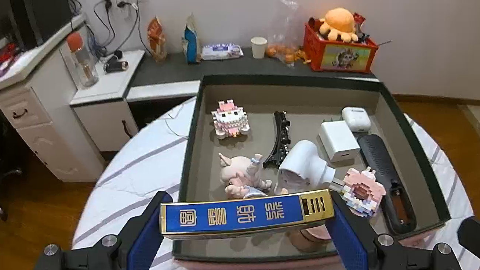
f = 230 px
Looking at the pink block model near (231, 121) and the white cup near (260, 43), what sits nearer the lens is the pink block model.
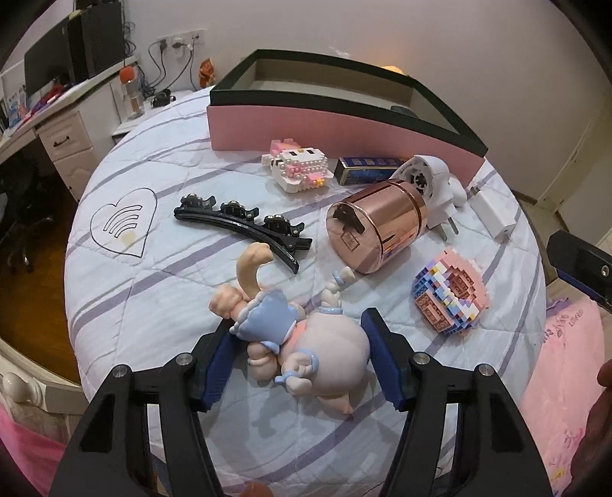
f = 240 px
Looking at the rose-gold canister near (375, 223) and the dark-rimmed box near (332, 104), what sits nearer the lens is the rose-gold canister.
